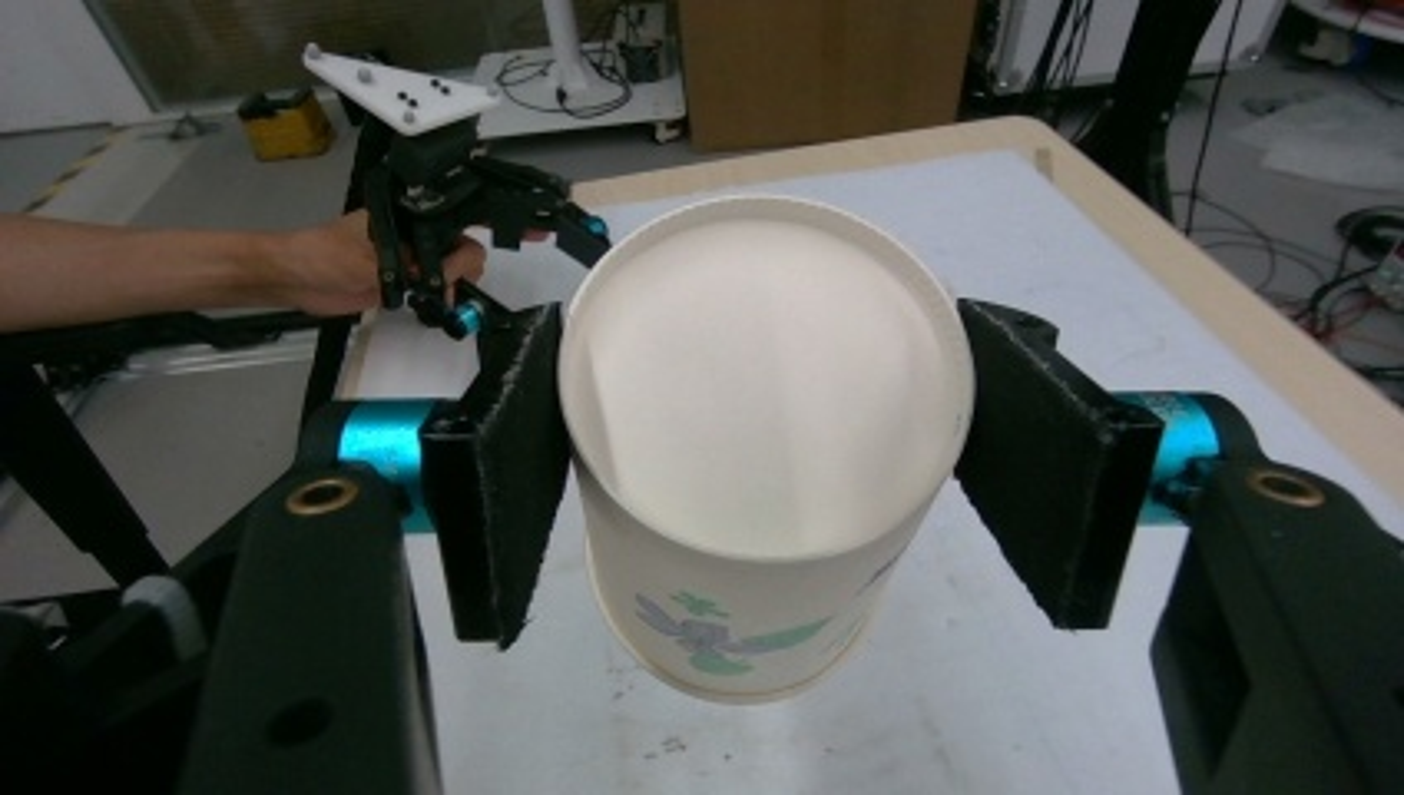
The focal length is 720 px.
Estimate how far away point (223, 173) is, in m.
2.24
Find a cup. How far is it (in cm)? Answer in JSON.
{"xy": [766, 372], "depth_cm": 9.8}
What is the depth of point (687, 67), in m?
1.93
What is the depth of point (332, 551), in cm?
6.3
